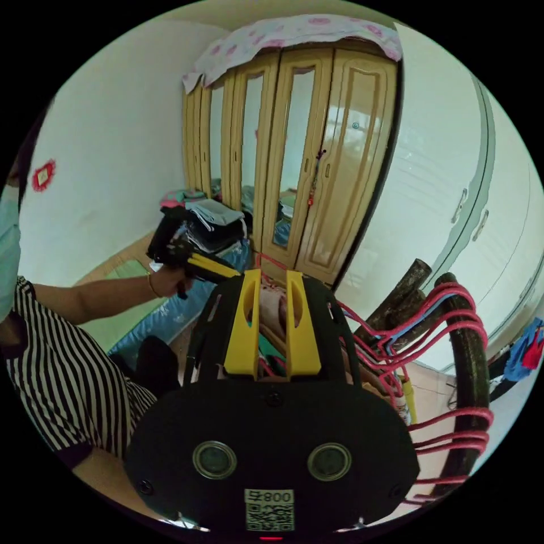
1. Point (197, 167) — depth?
I'd say 156.4 cm.
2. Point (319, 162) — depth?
I'd say 104.5 cm.
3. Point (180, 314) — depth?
I'd say 125.7 cm.
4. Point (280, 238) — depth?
I'd say 168.7 cm.
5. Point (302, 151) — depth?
I'd say 110.8 cm.
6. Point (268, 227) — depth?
I'd say 165.6 cm.
